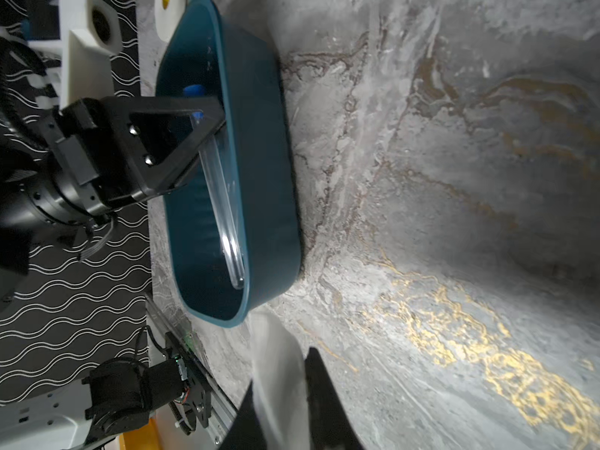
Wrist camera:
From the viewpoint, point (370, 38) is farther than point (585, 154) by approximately 58 mm.
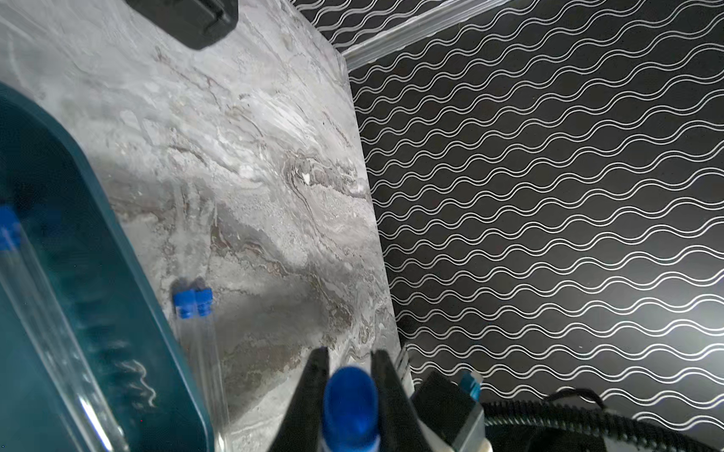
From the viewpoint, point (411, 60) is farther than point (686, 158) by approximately 180 mm.
